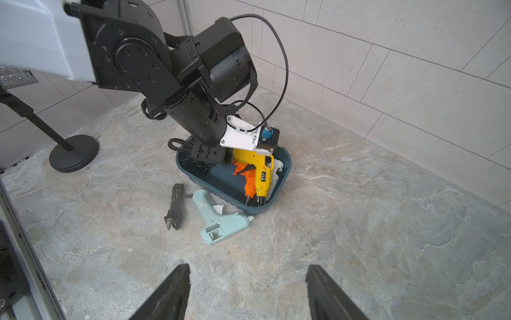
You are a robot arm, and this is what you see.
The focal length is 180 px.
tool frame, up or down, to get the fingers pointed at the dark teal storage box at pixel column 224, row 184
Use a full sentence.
In the tool frame, the vertical direction toward the dark teal storage box at pixel column 224, row 184 is down.

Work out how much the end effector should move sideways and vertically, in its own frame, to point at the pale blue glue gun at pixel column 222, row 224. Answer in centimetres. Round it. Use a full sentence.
In the tool frame, pointing the fingers straight at the pale blue glue gun at pixel column 222, row 224 calls for a shift of 5 cm to the left and 17 cm down.

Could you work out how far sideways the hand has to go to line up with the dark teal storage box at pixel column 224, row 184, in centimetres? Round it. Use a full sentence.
The horizontal offset in the image from the tool tip to the dark teal storage box at pixel column 224, row 184 is 6 cm to the left.

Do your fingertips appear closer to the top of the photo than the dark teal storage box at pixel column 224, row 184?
No.

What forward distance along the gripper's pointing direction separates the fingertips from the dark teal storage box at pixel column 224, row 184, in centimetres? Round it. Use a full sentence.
The remaining forward travel before the fingers are even with the dark teal storage box at pixel column 224, row 184 is 32 cm.

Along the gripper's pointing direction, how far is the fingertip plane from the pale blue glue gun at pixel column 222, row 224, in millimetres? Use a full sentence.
Depth-wise, along the approach, the pale blue glue gun at pixel column 222, row 224 lies in front of the fingers by 222 mm.

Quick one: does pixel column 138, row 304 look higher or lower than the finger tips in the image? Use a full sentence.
Pixel column 138, row 304 is lower in the image.

